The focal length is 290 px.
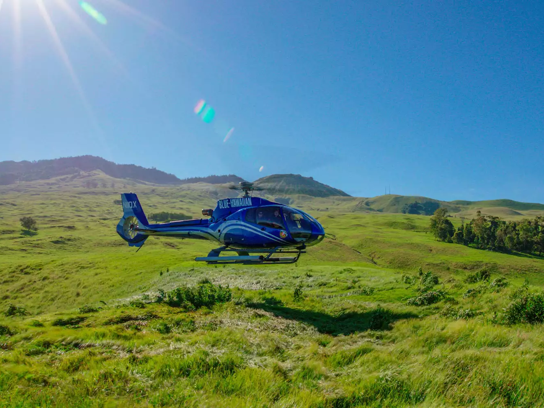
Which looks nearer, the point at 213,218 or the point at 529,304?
the point at 529,304

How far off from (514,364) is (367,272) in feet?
97.8

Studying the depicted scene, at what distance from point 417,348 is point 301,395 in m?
5.09

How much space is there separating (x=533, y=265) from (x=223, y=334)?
96.6m

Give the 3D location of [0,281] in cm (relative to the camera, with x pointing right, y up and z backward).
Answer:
(-4486, -1291, -4678)

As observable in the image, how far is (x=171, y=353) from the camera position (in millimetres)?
8167

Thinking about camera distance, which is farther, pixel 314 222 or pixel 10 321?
pixel 314 222

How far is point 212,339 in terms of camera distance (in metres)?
9.82

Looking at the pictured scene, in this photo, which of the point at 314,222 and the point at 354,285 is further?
the point at 354,285

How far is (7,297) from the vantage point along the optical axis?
3989cm

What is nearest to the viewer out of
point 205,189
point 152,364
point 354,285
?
point 152,364

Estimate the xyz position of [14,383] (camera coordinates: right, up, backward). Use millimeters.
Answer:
(-5354, -3750, -5891)

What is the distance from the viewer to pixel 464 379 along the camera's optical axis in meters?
5.95

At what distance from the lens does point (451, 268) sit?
7133 centimetres

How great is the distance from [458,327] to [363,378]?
5471 mm

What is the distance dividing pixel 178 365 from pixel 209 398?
192 cm

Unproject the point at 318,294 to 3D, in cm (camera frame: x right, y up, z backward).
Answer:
(380, -741, -2330)

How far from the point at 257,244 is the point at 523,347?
15.9 meters

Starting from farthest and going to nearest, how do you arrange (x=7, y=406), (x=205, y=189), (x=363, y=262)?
(x=363, y=262) > (x=205, y=189) > (x=7, y=406)

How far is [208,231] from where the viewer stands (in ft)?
78.2

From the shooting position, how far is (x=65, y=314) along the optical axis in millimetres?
14414

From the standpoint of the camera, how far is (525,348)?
24.0 ft

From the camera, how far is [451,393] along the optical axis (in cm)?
549
